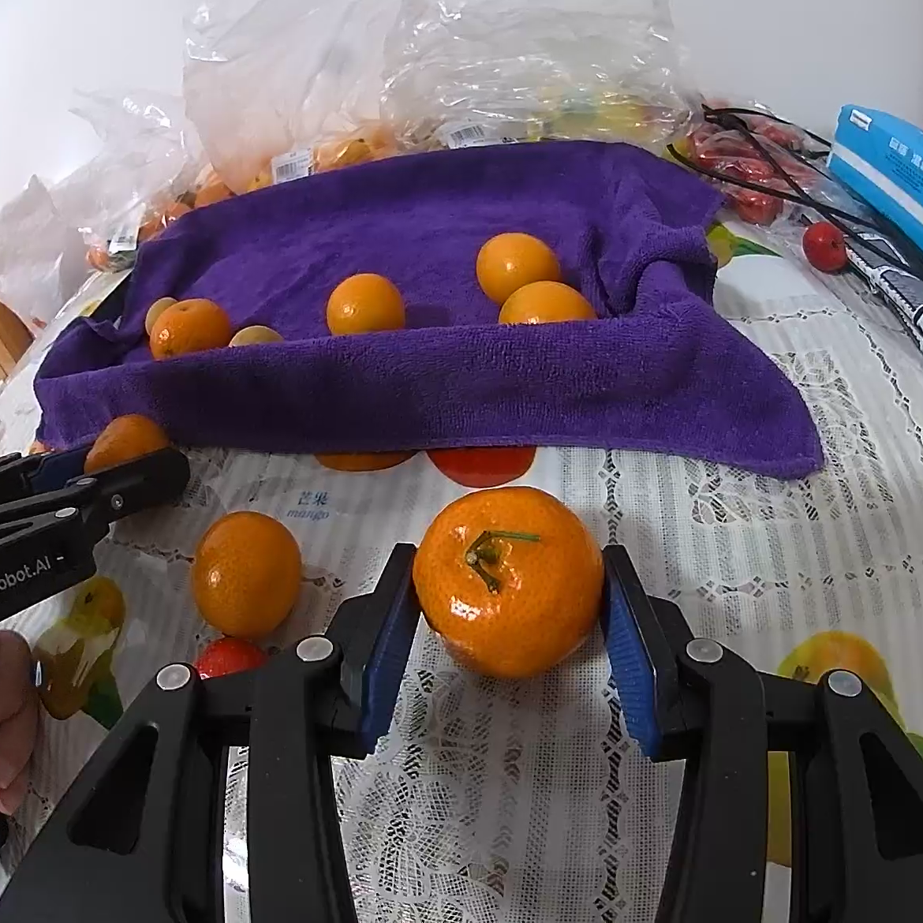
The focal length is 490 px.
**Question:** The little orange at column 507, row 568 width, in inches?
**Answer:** about 1.5 inches

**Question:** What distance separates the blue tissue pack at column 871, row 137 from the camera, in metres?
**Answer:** about 0.195 metres

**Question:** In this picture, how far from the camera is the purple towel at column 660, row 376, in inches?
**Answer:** about 5.3 inches

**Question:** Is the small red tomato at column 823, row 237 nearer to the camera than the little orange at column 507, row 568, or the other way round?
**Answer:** the little orange

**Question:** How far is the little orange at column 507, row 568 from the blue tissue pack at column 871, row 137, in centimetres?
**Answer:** about 32.5 centimetres

